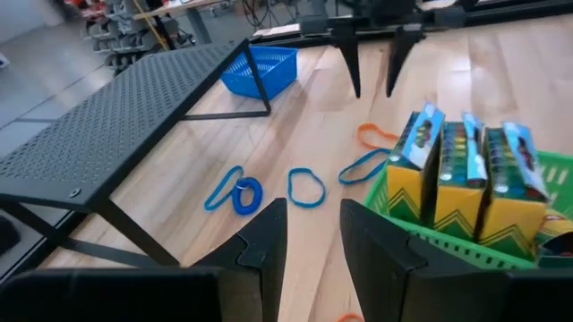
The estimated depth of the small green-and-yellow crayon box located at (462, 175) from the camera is 19.6 cm.
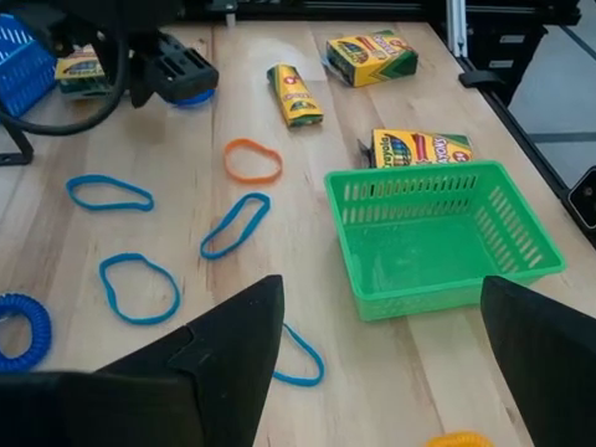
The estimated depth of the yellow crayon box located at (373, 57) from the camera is 49.7 cm.
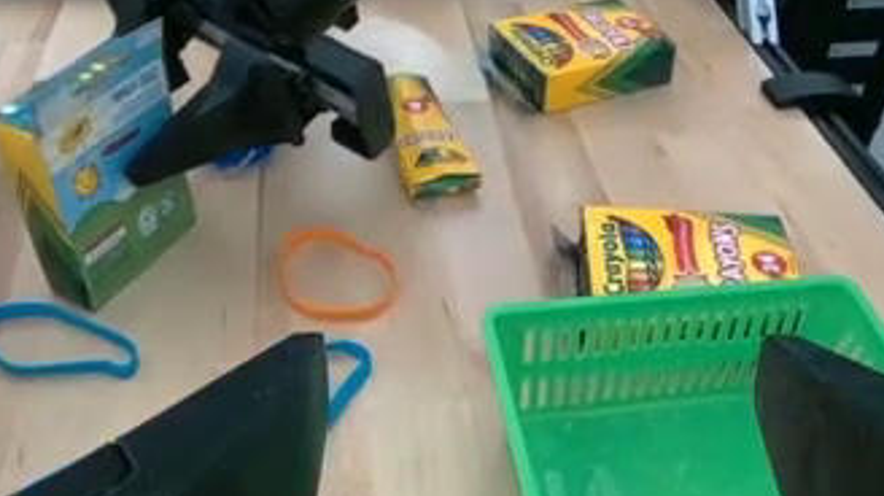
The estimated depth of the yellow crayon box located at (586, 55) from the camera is 53.8 cm.
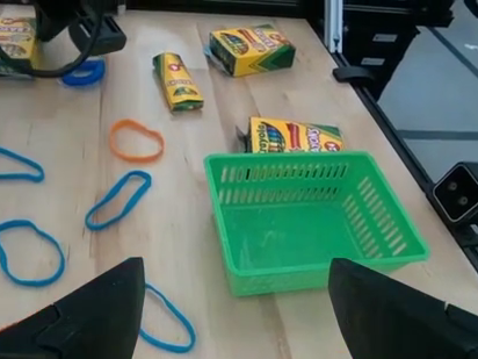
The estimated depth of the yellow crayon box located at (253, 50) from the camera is 49.3 cm.
